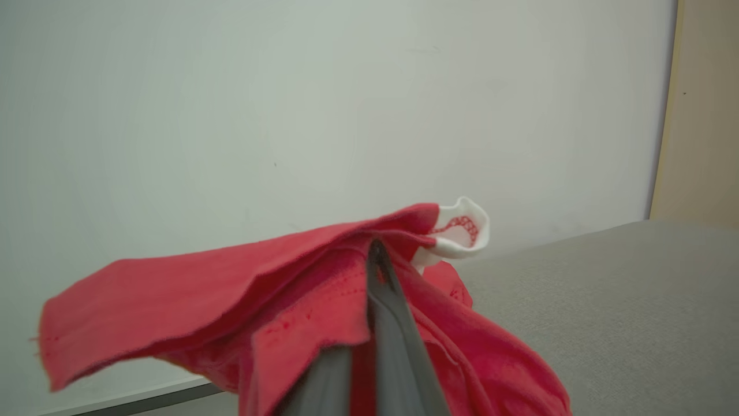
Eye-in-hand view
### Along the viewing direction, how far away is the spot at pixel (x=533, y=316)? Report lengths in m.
0.38 m.

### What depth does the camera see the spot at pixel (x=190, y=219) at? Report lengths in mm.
657 mm.

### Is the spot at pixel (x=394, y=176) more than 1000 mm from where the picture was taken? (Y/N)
N.

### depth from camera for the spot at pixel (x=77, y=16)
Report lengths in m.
0.51 m.

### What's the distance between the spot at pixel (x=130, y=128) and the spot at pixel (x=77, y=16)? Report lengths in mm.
222 mm.

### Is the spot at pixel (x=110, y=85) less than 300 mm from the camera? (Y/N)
N.

